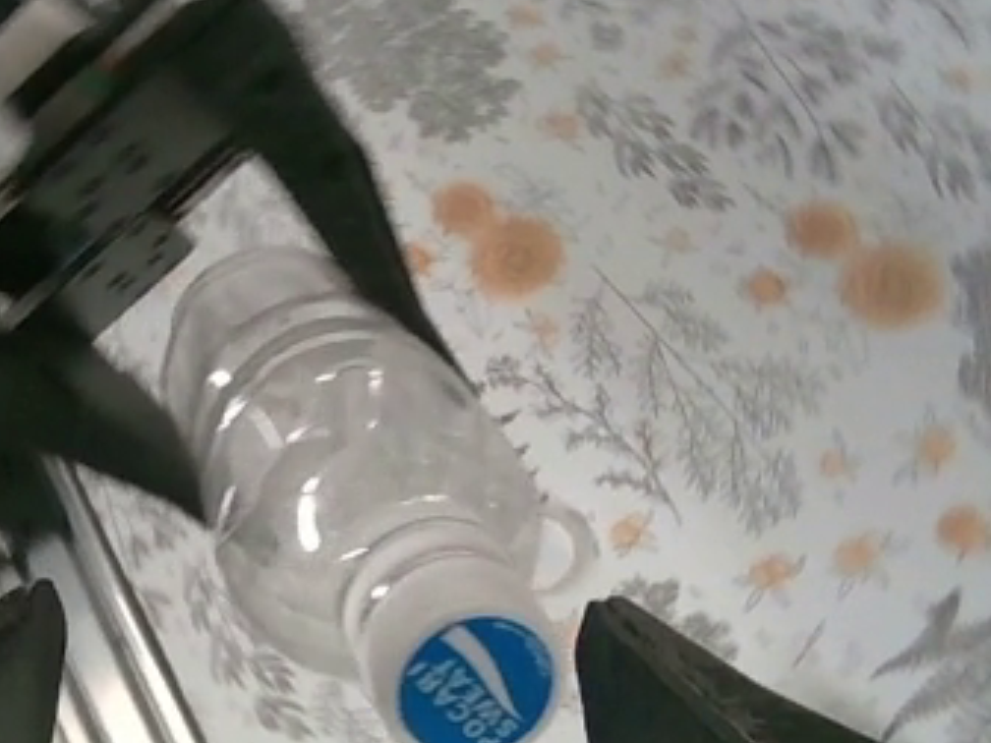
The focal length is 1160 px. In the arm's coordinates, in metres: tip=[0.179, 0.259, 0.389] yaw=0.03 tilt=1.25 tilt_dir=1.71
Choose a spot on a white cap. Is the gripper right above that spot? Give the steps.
White cap: pixel (458, 661)
Going straight down, the gripper lands at: (375, 658)
Offset right in the picture ≈ 0.012 m
Offset up in the picture ≈ -0.001 m
Picture right, in the arm's axes = (cos(yaw), sin(yaw)) = (cos(0.03), sin(0.03)) = (1.000, 0.030)
Picture up, in the arm's axes = (-sin(yaw), cos(yaw)) = (-0.030, 1.000)
Move = offset right × picture right + offset up × picture up = 0.012 × (1.000, 0.030) + (-0.001) × (-0.030, 1.000) = (0.012, -0.001) m
New position = tip + move = (0.179, 0.259) + (0.012, -0.001) = (0.191, 0.258) m
Length of the move = √(0.012² + (-0.001)²) = 0.012 m
Lined up (within 0.02 m)? 0.012 < 0.02, so yes
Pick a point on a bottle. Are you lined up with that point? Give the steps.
Bottle: pixel (378, 517)
Going straight down, the gripper lands at: (375, 658)
Offset right in the picture ≈ -0.003 m
Offset up in the picture ≈ 0.027 m
Picture right, in the arm's axes = (cos(yaw), sin(yaw)) = (cos(0.03), sin(0.03)) = (1.000, 0.030)
Picture up, in the arm's axes = (-sin(yaw), cos(yaw)) = (-0.030, 1.000)
Move = offset right × picture right + offset up × picture up = -0.003 × (1.000, 0.030) + 0.027 × (-0.030, 1.000) = (-0.004, 0.027) m
New position = tip + move = (0.179, 0.259) + (-0.004, 0.027) = (0.175, 0.286) m
Length of the move = √((-0.004)² + 0.027²) = 0.027 m
Lined up (within 0.02 m)? 0.027 ≥ 0.02, so no
